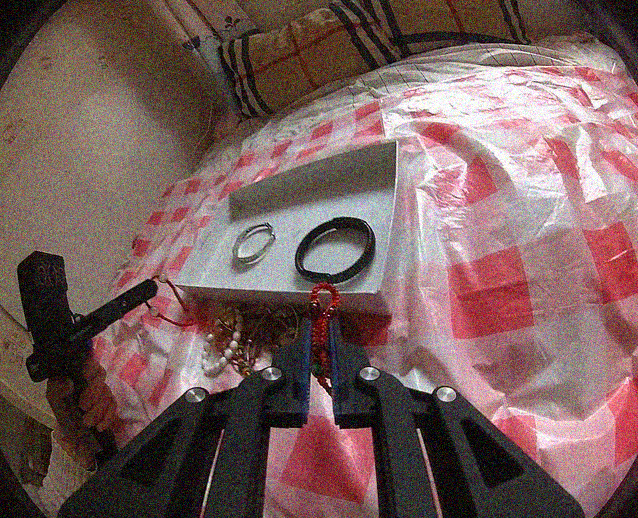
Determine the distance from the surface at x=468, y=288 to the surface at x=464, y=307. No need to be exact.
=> 14 mm
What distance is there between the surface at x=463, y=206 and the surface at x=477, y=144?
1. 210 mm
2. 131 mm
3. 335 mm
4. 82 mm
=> 4
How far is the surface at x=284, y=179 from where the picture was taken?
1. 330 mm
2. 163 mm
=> 1
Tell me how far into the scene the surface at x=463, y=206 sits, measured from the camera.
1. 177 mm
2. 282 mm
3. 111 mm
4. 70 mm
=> 1
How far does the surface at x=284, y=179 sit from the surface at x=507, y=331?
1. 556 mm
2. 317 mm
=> 2
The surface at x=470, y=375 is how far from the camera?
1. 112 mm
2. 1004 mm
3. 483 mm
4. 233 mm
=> 1
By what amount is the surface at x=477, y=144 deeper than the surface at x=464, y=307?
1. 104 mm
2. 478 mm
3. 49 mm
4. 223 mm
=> 3
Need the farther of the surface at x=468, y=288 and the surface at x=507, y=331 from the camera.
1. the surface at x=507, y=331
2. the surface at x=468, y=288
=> 2
